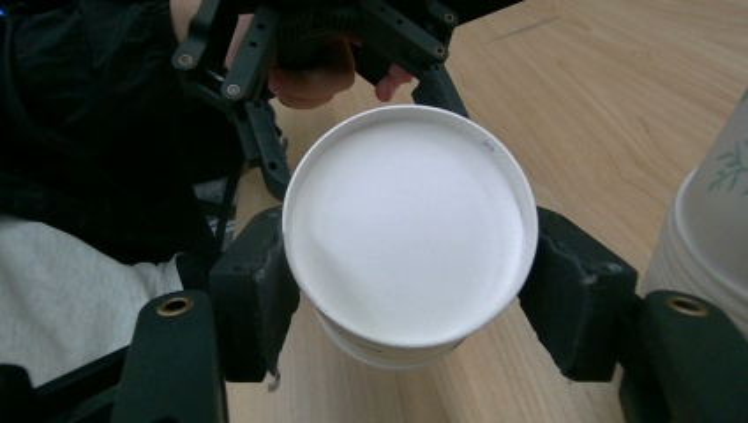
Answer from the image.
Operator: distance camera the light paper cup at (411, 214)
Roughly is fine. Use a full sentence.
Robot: In this image, the depth of the light paper cup at (411, 214) is roughly 3 inches.
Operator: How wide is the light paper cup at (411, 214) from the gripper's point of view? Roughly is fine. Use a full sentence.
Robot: The span of the light paper cup at (411, 214) from edge to edge is 2 inches.
